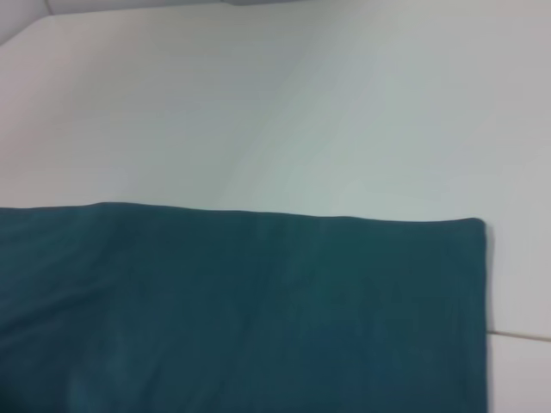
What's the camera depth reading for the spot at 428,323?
0.345 m

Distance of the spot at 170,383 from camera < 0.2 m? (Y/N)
N

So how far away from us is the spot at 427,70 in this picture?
0.581 m

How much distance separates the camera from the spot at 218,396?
0.337 m

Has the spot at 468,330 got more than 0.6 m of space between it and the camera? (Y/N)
N

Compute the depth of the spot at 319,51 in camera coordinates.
0.668 m

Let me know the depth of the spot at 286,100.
0.597 m

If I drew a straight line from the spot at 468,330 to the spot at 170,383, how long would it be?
0.199 m

